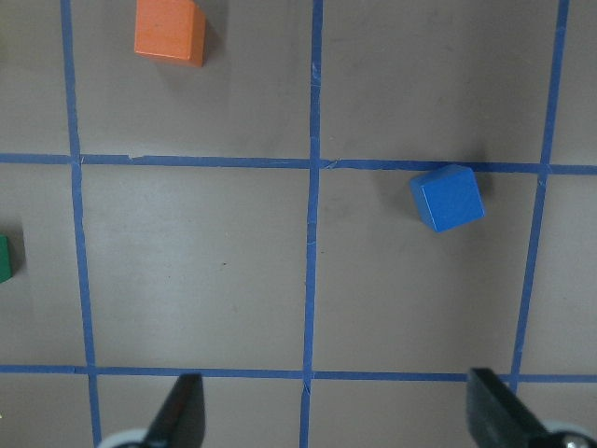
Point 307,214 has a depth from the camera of 45.9 cm.
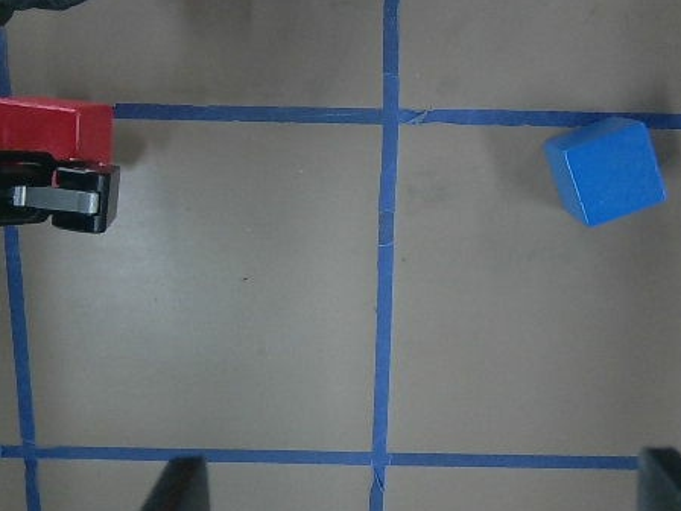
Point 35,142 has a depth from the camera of 40.6 cm.
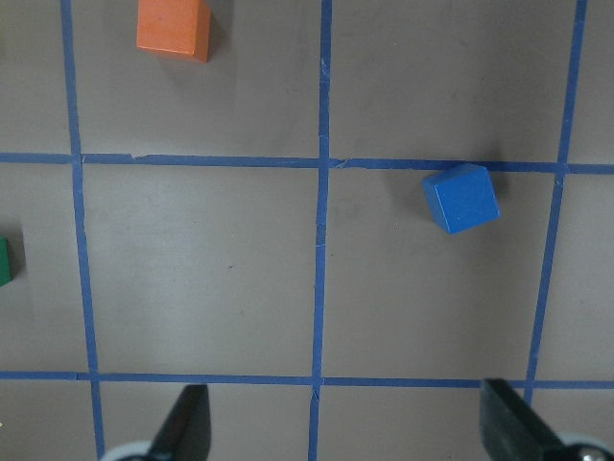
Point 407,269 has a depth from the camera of 46.9 cm.
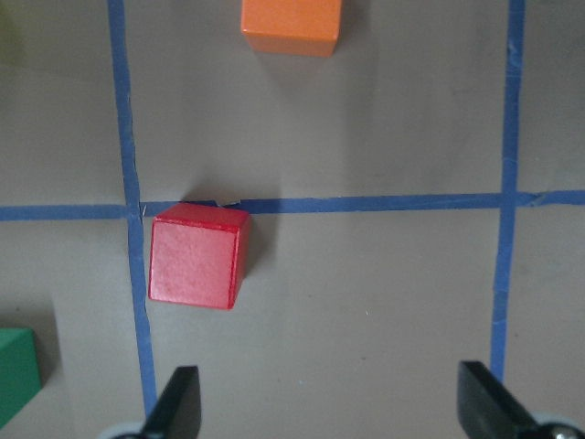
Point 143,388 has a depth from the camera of 30.5 cm.
